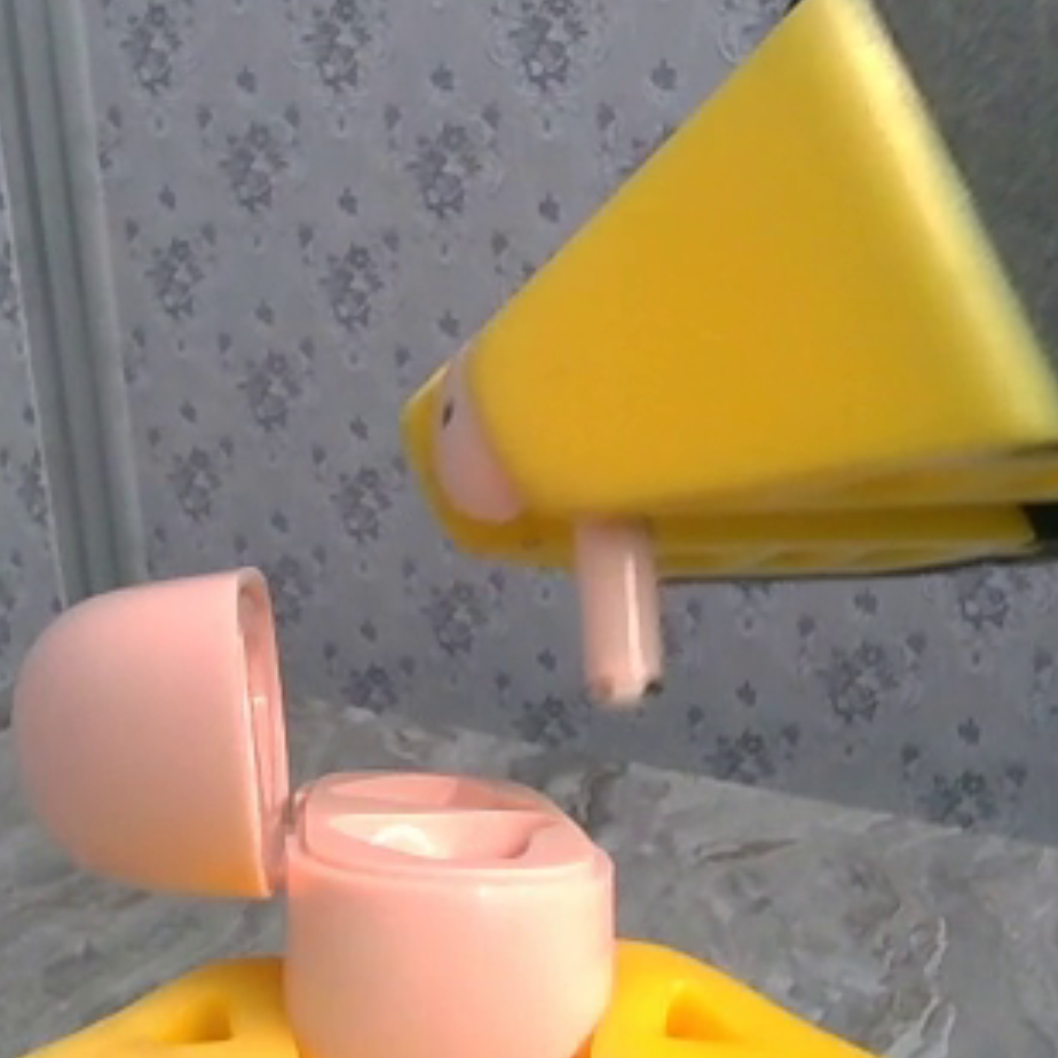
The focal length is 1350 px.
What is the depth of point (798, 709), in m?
0.73
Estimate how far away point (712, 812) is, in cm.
66.2
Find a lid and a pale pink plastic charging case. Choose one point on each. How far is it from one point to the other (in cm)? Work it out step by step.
Lid: at (149, 695), depth ~ 9.4 cm
Pale pink plastic charging case: at (448, 901), depth ~ 8.0 cm
Gap across the image ~ 2.3 cm
Depth gap = 9.4 - 8.0 = 1.4 cm
Straight-line distance = sqrt(gap across the image**2 + depth gap**2) = sqrt(2.3**2 + 1.4**2) = 2.7 cm
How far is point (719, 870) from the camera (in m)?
0.62
